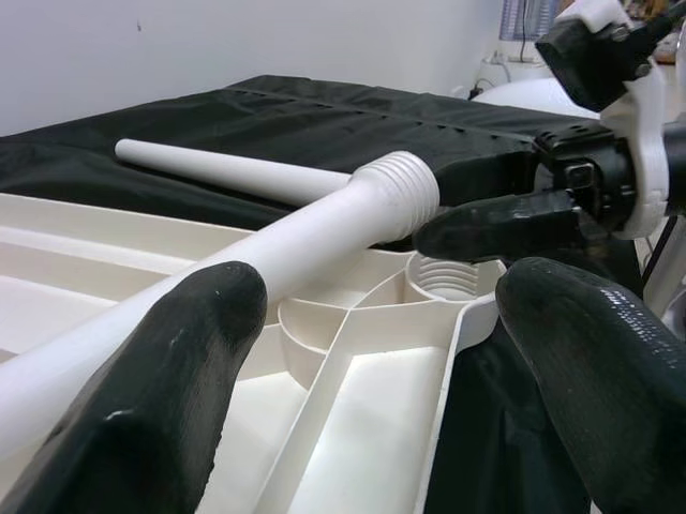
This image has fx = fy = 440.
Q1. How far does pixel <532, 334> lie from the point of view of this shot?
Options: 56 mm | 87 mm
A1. 87 mm

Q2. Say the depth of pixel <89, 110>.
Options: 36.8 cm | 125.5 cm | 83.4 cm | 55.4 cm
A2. 55.4 cm

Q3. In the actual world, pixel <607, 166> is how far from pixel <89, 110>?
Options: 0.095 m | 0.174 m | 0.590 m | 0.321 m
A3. 0.590 m

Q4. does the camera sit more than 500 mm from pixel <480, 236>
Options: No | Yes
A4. No

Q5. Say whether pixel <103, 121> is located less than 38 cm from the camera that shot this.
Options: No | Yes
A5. No

